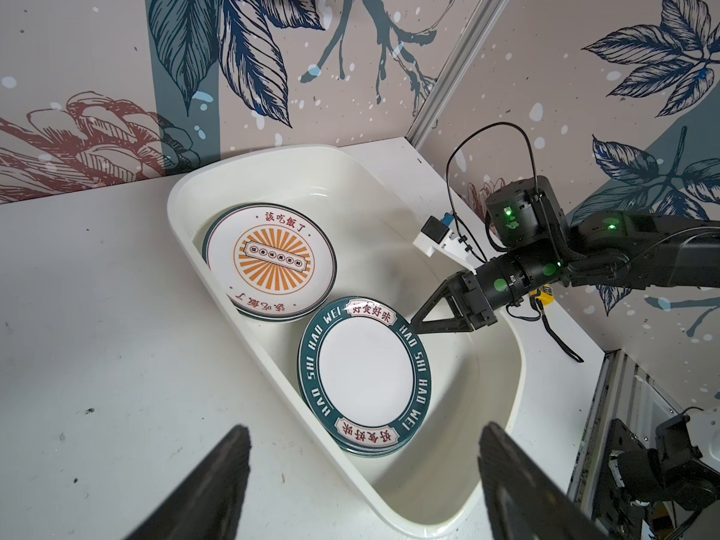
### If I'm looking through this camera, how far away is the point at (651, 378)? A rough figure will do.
Around 689 mm.

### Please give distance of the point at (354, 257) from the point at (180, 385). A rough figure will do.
Around 302 mm.

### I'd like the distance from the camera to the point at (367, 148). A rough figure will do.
Around 737 mm.

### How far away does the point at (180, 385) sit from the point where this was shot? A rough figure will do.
Around 323 mm.

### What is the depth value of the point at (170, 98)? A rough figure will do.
Around 407 mm.

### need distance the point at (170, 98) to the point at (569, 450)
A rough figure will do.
Around 777 mm.

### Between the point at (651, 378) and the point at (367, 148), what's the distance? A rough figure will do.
Around 827 mm.

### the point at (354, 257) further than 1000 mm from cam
No.

